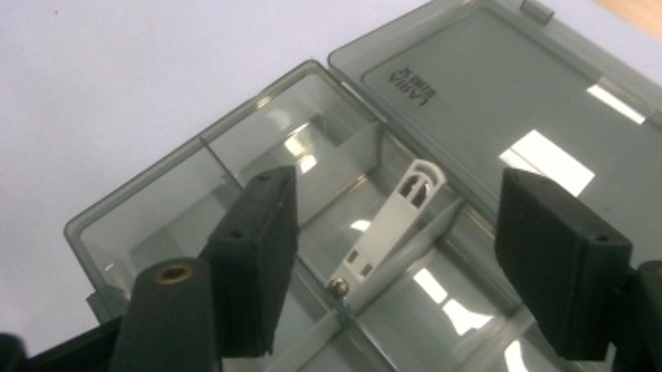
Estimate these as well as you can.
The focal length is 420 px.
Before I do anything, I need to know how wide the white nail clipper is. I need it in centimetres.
1.4 cm
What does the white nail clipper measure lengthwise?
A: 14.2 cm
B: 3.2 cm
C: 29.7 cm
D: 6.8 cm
D
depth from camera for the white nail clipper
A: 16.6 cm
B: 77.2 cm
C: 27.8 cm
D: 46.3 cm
A
